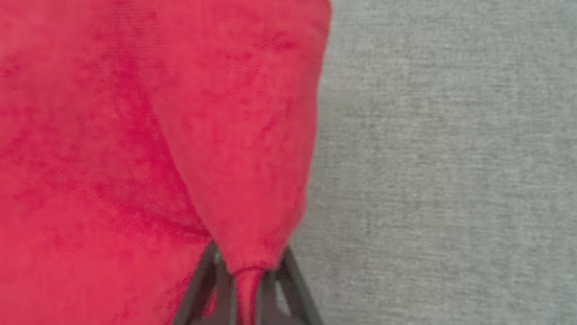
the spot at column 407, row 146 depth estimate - 6.3 in
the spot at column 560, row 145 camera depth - 6.2 in
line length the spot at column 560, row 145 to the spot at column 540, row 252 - 1.4 in
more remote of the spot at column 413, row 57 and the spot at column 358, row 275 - the spot at column 413, row 57
